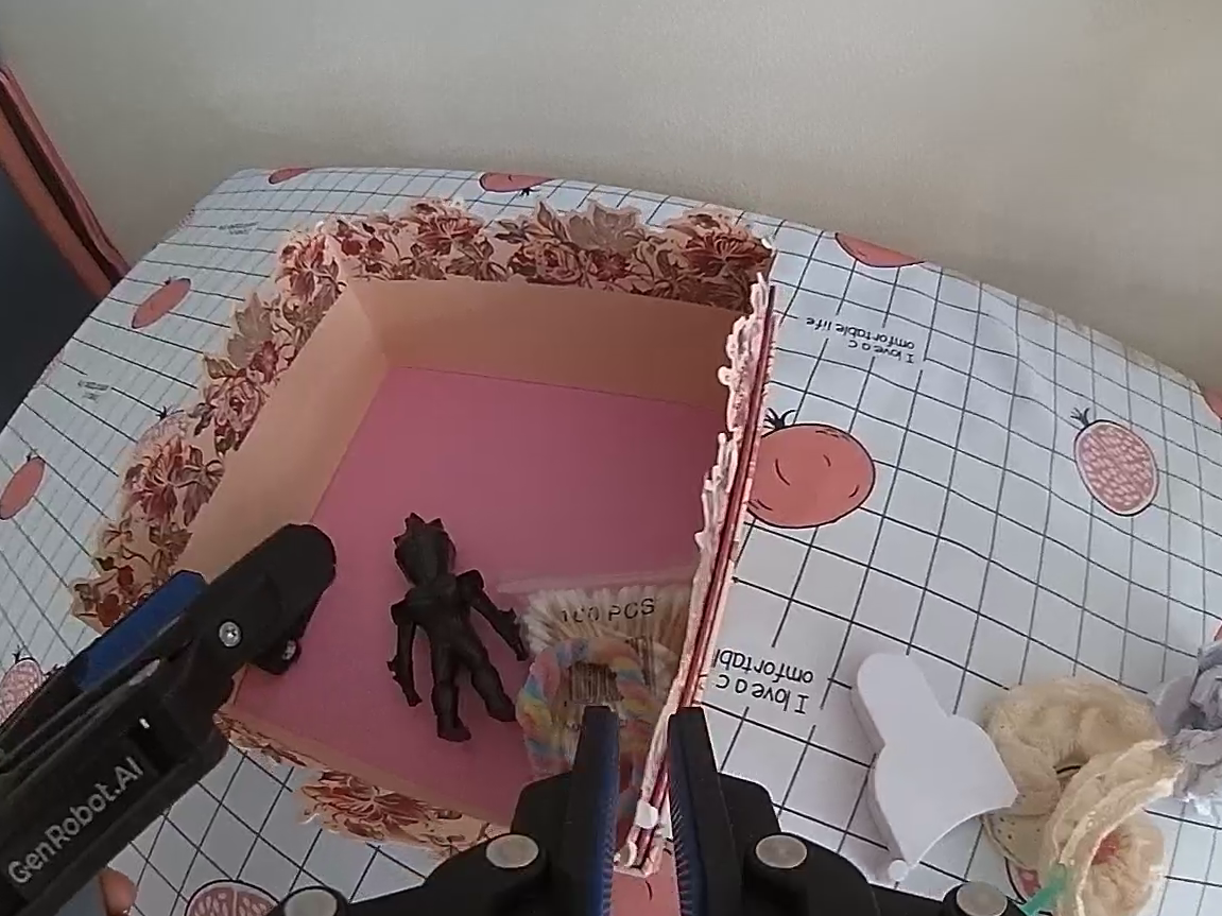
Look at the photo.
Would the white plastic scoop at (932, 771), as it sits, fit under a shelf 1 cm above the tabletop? no
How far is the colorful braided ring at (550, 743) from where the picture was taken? 24 cm
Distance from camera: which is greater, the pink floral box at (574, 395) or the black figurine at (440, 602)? the pink floral box
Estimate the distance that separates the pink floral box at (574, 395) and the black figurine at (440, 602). 14 cm
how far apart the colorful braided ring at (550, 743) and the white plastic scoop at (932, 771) 15 cm
